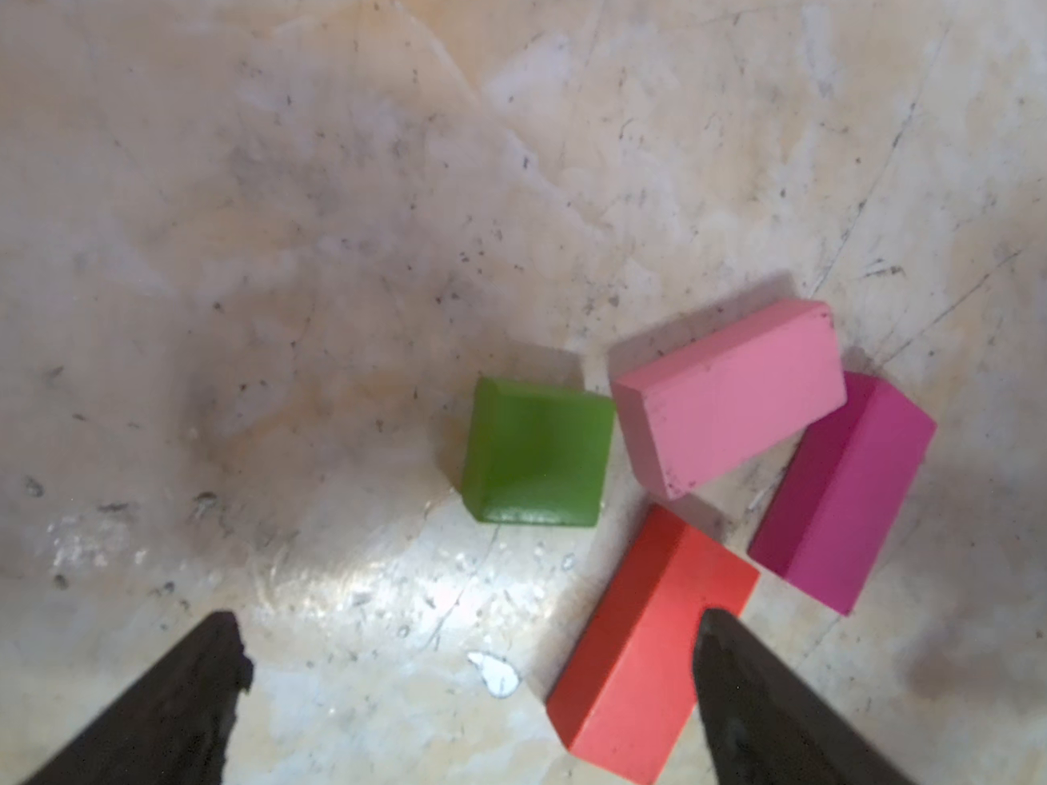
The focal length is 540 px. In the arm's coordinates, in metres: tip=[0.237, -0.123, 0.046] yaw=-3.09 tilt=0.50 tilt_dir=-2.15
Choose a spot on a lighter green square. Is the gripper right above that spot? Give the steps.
Lighter green square: pixel (537, 452)
Spot straight below the gripper: (414, 545)
Gap right in the image ≈ 0.024 m
Gap up in the image ≈ 0.023 m
Image right, in the arm's axes = (cos(yaw), sin(yaw)) = (cos(-3.09), sin(-3.09)) = (-0.999, -0.052)
Image up, in the arm's axes = (-sin(yaw), cos(yaw)) = (0.052, -0.999)
Move = gap right × image right + gap up × image up = 0.024 × (-0.999, -0.052) + 0.023 × (0.052, -0.999) = (-0.023, -0.024) m
New position = tip + move = (0.237, -0.123) + (-0.023, -0.024) = (0.214, -0.147) m
Distance to move = √((-0.023)² + (-0.024)²) = 0.033 m
Lined up (within 0.02 m)? 0.033 ≥ 0.02, so no
